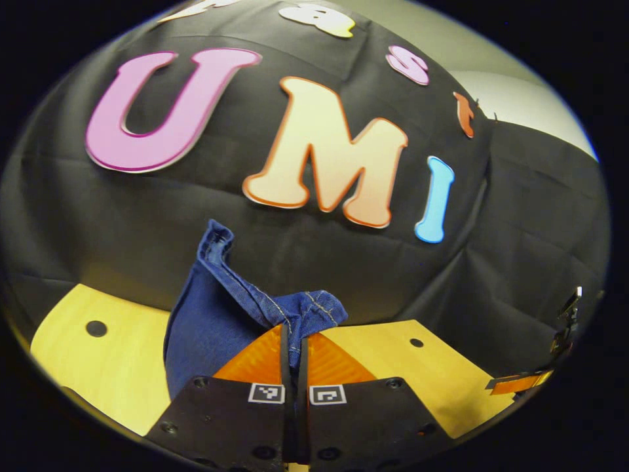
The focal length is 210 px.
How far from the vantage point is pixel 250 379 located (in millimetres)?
66

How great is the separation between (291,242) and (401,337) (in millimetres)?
560

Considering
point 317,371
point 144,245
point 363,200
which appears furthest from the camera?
point 363,200

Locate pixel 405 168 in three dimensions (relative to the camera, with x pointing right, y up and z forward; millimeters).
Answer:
(215, 178, 435)

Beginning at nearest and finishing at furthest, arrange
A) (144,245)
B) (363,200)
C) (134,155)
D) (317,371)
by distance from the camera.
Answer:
(317,371) < (134,155) < (144,245) < (363,200)

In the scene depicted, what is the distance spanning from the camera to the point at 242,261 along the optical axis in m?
0.364

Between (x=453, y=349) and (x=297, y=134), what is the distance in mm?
881

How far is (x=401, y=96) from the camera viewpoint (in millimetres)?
372

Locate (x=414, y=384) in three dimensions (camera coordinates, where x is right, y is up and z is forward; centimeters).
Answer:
(29.9, -47.6, 40.3)

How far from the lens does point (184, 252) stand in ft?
1.038

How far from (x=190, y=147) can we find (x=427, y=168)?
1.719 ft

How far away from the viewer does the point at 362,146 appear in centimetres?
37.5

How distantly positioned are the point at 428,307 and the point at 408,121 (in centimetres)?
67.7

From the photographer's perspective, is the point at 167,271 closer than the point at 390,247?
Yes

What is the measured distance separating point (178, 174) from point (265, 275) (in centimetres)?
26.2

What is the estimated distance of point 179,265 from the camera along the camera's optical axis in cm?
32.0

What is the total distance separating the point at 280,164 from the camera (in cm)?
32.8

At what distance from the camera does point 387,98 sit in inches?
14.18

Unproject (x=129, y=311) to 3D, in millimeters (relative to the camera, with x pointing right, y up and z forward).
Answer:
(-424, -198, 310)

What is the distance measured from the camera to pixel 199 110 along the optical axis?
0.239 meters

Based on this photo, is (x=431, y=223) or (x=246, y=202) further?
(x=431, y=223)

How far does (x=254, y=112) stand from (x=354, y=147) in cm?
19.9

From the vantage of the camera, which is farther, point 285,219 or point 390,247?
point 390,247
